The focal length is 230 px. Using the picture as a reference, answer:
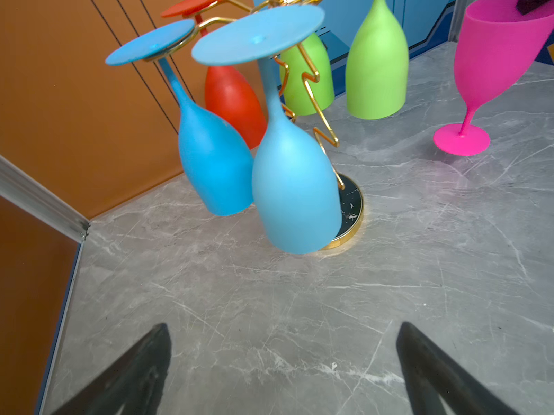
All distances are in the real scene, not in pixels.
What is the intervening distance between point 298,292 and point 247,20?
312 mm

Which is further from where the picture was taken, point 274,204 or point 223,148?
point 223,148

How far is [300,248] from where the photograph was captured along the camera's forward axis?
0.726 ft

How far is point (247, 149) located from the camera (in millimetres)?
269

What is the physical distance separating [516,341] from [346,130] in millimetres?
439

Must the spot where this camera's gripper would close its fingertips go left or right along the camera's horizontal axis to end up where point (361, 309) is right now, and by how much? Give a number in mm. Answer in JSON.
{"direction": "right", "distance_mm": 112}

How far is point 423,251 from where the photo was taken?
33.4cm

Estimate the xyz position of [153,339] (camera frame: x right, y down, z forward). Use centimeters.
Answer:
(-4.3, 4.3, 8.3)

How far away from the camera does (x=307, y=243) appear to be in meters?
0.215

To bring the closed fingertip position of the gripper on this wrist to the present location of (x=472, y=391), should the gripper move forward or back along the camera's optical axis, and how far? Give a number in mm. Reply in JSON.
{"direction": "back", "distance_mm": 32}

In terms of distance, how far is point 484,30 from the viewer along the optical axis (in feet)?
0.780

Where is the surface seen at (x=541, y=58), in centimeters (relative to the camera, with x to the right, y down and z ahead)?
(65.5, -34.5, 55.0)

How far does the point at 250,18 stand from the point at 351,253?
311 mm

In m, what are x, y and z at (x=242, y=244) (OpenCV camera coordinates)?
(-0.063, 0.063, 0.433)

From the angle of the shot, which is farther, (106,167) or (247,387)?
(106,167)

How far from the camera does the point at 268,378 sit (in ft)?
0.977

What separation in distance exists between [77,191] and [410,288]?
2.447 feet

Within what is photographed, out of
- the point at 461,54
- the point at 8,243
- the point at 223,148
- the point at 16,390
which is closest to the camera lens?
the point at 223,148

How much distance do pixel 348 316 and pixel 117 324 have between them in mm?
378

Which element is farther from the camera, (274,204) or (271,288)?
(271,288)

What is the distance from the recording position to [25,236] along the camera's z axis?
0.506m

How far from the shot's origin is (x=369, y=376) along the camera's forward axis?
0.885ft

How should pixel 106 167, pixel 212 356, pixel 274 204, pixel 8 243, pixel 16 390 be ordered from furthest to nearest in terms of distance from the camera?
pixel 106 167 → pixel 8 243 → pixel 16 390 → pixel 212 356 → pixel 274 204

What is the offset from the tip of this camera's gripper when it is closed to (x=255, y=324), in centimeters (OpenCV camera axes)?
(-3.4, 10.9, 24.6)

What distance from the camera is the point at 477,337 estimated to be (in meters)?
0.262

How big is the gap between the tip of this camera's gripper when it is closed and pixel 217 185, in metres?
0.188

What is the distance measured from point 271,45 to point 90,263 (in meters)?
0.593
